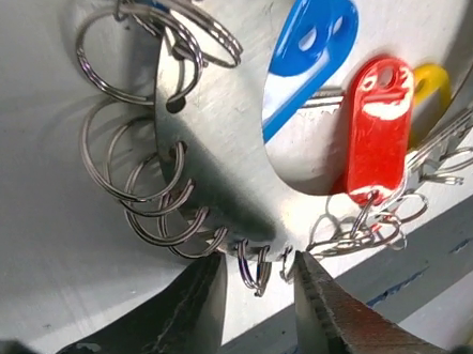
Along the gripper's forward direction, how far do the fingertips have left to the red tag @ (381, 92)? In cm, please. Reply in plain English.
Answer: Looking down the gripper's axis, the fingertips are behind the red tag by 3.4 centimetres.
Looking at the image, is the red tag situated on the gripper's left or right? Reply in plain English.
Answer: Relative to my fingers, the red tag is on my right.
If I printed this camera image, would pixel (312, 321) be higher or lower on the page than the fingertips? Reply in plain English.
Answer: Pixel (312, 321) is lower in the camera image.
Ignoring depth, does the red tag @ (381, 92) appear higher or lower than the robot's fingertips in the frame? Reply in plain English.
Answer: The red tag @ (381, 92) is higher in the frame.
